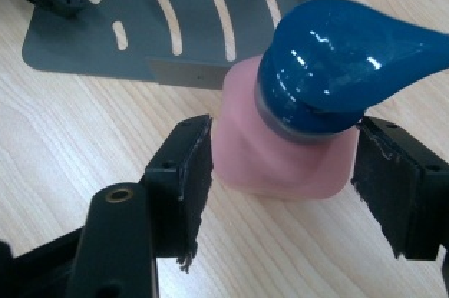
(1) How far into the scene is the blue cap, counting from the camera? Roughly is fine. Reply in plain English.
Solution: I'd estimate 8 cm.
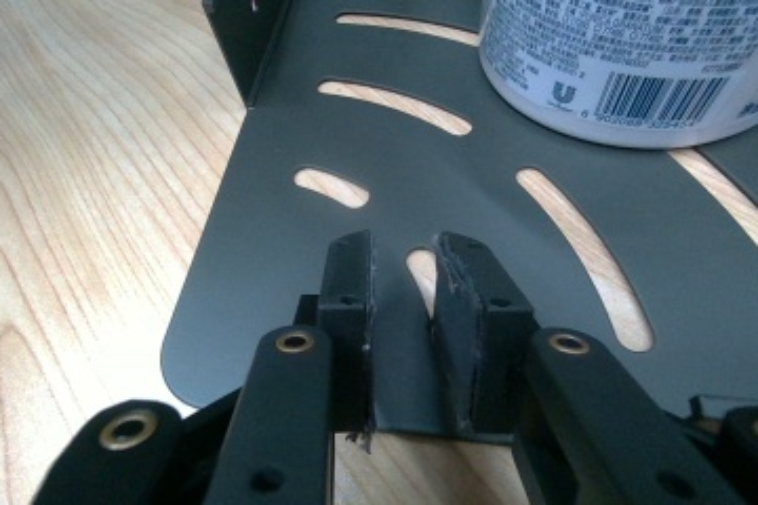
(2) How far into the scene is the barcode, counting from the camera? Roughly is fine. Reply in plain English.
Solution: I'd estimate 11 cm.
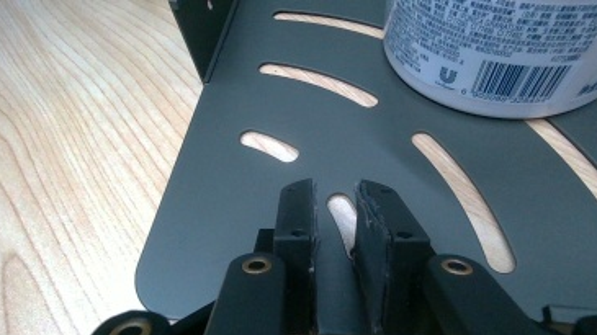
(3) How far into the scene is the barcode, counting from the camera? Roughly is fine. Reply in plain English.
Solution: I'd estimate 11 cm.
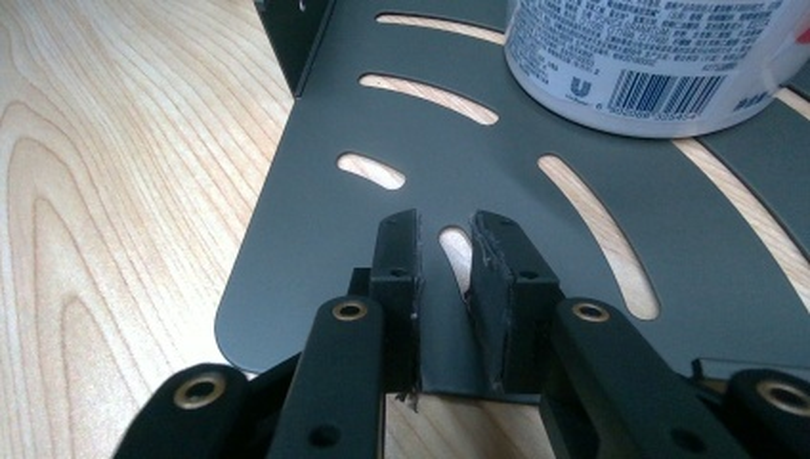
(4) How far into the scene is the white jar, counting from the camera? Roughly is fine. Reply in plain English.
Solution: I'd estimate 11 cm.
